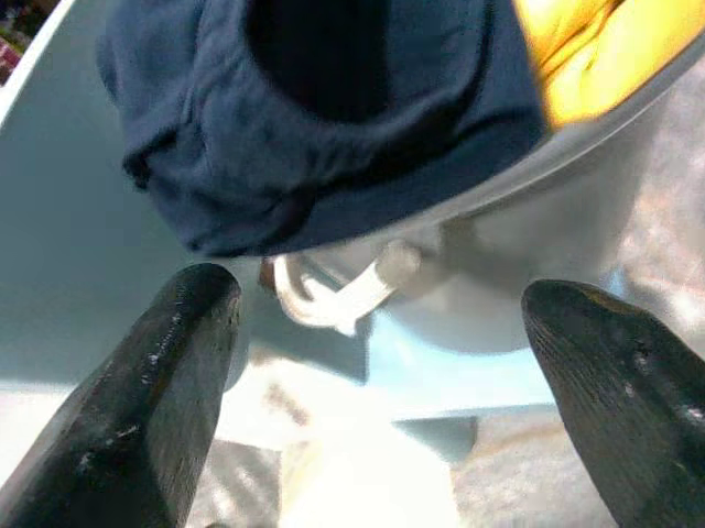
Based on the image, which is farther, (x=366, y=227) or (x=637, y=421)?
(x=366, y=227)

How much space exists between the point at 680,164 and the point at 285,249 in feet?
2.718

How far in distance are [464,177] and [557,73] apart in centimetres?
4.4

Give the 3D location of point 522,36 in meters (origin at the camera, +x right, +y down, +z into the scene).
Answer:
(0.049, -0.067, 0.130)

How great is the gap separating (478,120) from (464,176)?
0.069 feet

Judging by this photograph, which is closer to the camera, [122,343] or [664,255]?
[122,343]

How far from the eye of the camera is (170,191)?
0.596 ft

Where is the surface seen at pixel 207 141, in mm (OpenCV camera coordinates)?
(-49, -41, 148)

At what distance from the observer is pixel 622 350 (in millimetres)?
68

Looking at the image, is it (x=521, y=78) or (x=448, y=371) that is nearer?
(x=521, y=78)

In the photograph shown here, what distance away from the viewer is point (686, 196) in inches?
28.46

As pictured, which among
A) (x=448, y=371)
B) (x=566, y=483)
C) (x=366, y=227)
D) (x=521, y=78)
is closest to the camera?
(x=521, y=78)

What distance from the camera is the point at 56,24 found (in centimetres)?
29.1

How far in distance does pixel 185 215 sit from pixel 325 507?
703 millimetres

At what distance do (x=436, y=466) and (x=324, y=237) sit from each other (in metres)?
0.629

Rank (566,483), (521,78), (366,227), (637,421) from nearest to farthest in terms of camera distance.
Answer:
(637,421) < (521,78) < (366,227) < (566,483)

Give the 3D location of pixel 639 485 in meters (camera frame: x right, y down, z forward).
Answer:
(0.043, 0.034, 0.066)

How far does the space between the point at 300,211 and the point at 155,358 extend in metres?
0.113

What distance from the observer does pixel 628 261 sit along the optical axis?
711 mm

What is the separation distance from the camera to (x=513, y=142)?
0.464ft

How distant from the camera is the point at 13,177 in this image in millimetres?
246

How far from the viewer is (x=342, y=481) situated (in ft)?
2.458

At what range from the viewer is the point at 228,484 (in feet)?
2.721
